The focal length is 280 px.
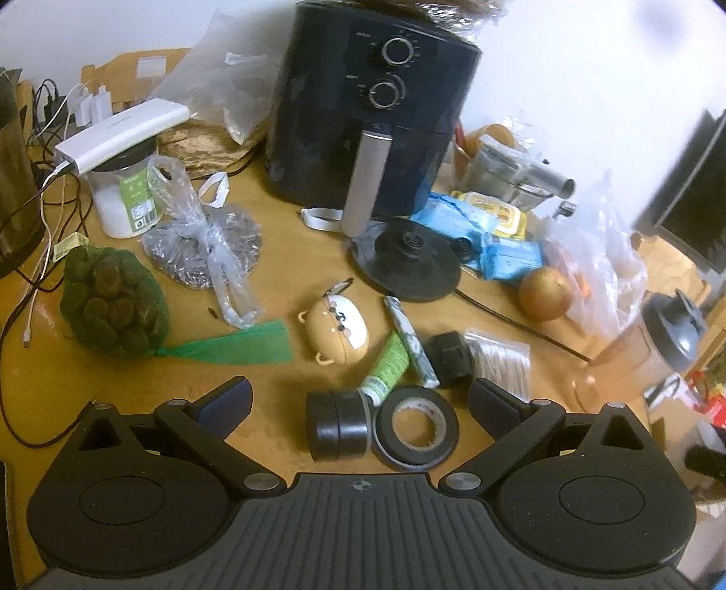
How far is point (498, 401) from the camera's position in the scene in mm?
99

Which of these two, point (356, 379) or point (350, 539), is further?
point (356, 379)

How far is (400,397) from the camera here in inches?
7.93

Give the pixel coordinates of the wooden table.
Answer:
[135,391]

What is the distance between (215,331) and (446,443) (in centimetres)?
19.9

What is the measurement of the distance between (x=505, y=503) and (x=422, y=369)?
0.17 m

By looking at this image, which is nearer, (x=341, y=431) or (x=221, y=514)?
(x=221, y=514)

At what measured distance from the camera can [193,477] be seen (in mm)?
49

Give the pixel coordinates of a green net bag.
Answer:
(112,304)

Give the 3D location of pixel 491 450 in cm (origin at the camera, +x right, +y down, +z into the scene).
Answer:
(3.5, 4.2, 6.3)

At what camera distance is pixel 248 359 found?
20.1 centimetres

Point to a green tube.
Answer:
(386,367)

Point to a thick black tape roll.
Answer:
(338,425)

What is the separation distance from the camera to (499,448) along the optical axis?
6.4cm

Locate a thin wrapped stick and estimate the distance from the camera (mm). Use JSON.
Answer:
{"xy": [410, 342], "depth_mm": 229}

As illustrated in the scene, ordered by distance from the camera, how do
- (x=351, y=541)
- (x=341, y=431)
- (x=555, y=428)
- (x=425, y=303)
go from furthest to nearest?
(x=425, y=303) > (x=341, y=431) > (x=555, y=428) > (x=351, y=541)

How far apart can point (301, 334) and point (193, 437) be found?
0.16 meters

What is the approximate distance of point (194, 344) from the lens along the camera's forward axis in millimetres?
194

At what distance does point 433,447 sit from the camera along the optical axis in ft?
0.60

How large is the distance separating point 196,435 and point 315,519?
46mm

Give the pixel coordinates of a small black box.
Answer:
[451, 359]

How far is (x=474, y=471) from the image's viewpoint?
5.6cm

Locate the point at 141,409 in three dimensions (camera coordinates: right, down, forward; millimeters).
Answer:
(-166, 85, 153)
